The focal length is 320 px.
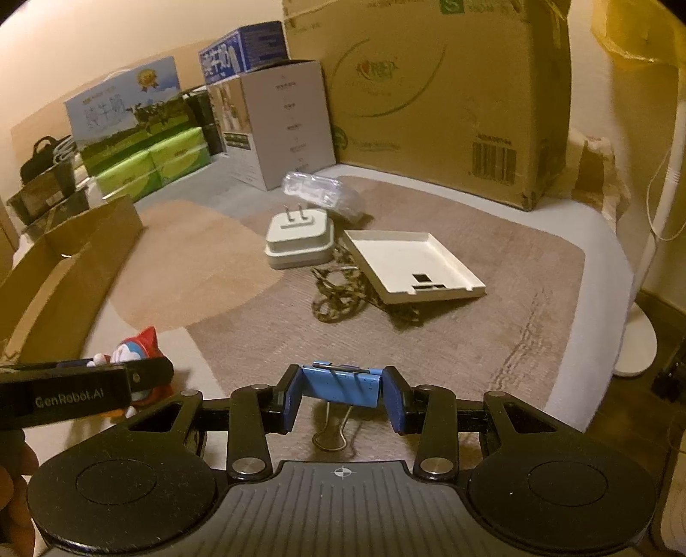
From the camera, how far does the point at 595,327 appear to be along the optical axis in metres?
0.189

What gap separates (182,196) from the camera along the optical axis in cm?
50.2

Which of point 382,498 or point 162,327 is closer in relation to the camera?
point 382,498

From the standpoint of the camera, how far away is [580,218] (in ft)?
0.946

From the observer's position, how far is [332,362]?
8.08 inches

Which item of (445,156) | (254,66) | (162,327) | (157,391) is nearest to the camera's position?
(157,391)

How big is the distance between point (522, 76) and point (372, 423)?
0.330m

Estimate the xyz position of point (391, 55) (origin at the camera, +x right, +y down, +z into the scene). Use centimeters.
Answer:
(6.0, -29.1, 30.5)

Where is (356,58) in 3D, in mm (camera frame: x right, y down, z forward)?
(19, -318, 342)

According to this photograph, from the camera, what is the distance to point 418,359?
7.75 inches

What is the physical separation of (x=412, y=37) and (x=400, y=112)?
10.5 cm

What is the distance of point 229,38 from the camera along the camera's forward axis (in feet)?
1.344

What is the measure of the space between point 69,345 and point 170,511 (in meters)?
0.294

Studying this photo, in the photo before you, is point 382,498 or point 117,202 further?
point 117,202

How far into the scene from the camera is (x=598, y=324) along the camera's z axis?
7.52 inches

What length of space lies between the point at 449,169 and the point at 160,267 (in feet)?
1.200

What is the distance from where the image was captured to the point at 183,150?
0.582 metres

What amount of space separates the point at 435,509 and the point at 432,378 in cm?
14.5

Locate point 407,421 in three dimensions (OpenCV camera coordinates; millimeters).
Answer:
(20, 38, 91)

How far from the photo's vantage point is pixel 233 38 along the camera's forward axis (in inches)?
15.88

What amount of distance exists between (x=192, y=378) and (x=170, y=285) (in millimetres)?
133

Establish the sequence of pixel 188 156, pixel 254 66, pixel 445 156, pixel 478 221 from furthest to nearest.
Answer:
pixel 188 156 → pixel 254 66 → pixel 445 156 → pixel 478 221

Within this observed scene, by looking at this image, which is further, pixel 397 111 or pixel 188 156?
pixel 188 156
